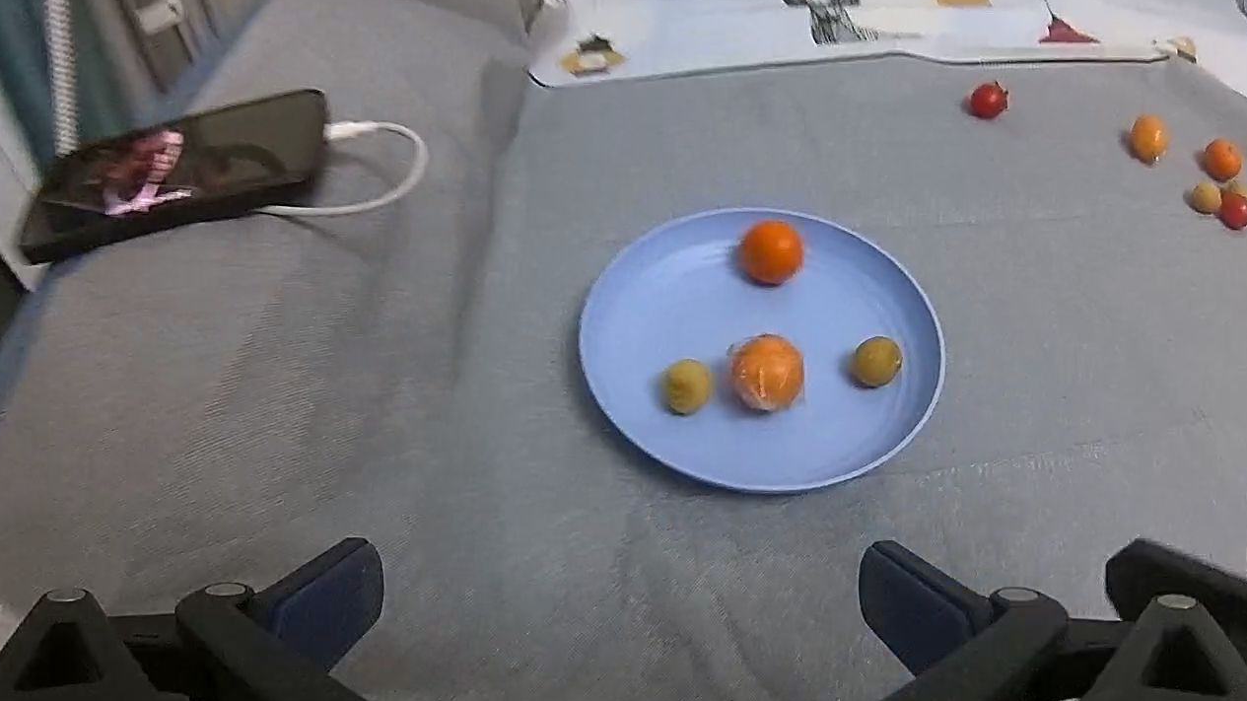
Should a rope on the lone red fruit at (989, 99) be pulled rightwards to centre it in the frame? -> no
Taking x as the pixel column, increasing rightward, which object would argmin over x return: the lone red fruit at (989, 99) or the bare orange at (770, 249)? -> the bare orange
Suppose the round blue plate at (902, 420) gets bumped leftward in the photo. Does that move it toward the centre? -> yes
